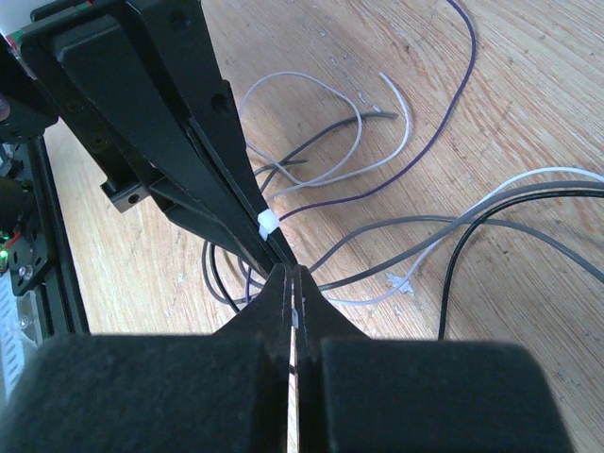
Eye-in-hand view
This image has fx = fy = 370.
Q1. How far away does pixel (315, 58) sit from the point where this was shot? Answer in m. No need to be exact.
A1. ~0.26 m

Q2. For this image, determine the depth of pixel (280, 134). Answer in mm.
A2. ~261 mm

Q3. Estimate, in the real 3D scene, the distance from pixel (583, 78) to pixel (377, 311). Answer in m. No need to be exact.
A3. ~0.15 m

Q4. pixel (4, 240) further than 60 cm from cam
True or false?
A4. false

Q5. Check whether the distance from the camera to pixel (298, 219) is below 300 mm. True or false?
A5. true

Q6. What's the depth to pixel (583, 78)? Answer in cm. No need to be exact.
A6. ~17 cm

